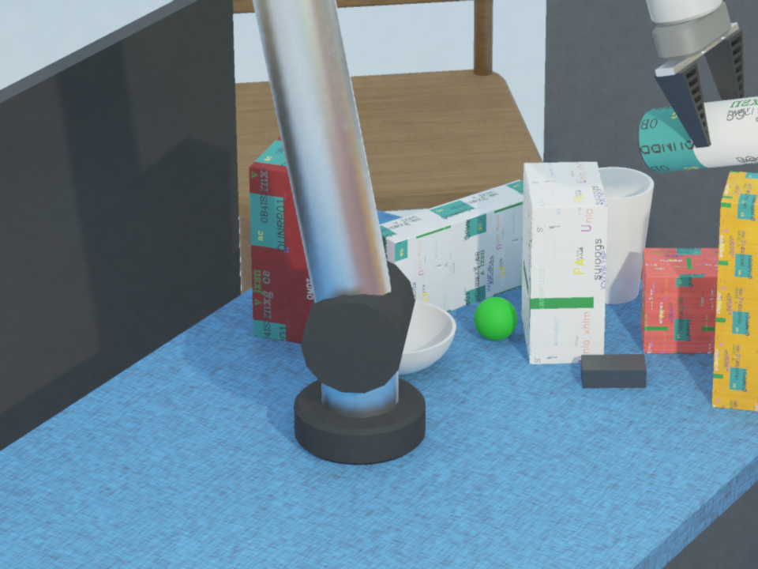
Where along the depth axis is the surface at (642, 297), counting from the camera? Report lengths in m.
Answer: 2.96
ok so the block seen at (613, 371) and the surface at (397, 146), which one is further away from the camera in this shot
Answer: surface at (397, 146)
Can you tell if the box seen at (563, 261) is more than 2 m away from the camera?
Answer: yes
What distance is the ball seen at (495, 318) from the camera at? Report lengths in m.
Answer: 2.94
